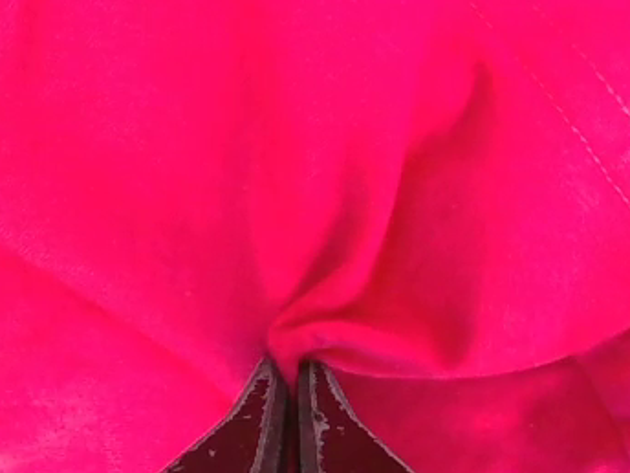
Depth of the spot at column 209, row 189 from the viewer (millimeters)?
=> 133 millimeters, roughly.
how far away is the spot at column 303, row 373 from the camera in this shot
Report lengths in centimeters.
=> Around 12.9 centimeters.
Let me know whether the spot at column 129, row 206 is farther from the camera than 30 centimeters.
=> No
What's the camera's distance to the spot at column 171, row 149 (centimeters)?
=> About 13.0 centimeters from the camera.
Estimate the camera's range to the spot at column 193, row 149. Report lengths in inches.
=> Estimated at 5.1 inches.
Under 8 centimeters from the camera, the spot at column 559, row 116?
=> No
